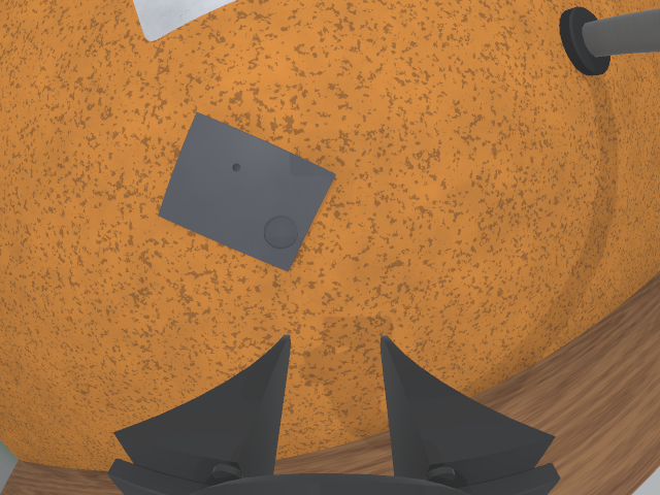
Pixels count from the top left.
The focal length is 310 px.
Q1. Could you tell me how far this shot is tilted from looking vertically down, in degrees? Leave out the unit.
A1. 20

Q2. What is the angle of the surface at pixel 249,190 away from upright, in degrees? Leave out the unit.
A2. 90

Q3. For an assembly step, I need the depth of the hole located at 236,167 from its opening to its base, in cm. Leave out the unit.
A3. 0.6

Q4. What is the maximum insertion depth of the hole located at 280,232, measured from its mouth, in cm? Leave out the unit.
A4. 0.5

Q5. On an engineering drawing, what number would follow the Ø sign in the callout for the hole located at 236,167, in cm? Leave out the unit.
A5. 0.7

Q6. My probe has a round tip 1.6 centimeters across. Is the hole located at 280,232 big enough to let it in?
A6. yep

